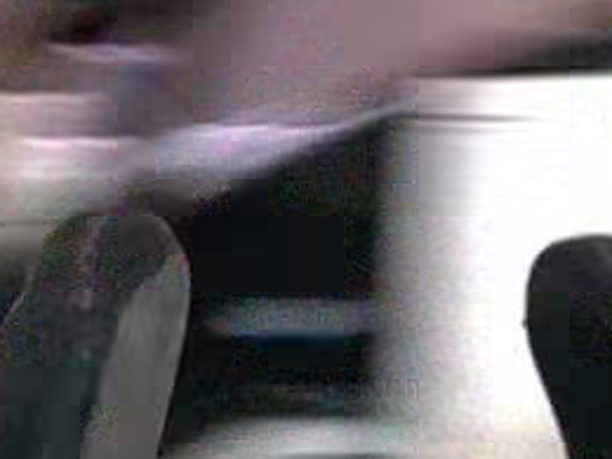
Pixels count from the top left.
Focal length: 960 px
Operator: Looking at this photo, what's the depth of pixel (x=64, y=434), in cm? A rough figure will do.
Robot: 7 cm
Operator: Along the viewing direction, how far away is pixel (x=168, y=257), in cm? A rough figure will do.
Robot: 9 cm
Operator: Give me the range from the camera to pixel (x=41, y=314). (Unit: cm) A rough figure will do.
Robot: 8 cm
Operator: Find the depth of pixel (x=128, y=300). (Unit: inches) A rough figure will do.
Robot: 3 in
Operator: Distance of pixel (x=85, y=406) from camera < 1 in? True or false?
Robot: false
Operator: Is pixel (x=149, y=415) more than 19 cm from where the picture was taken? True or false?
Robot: false
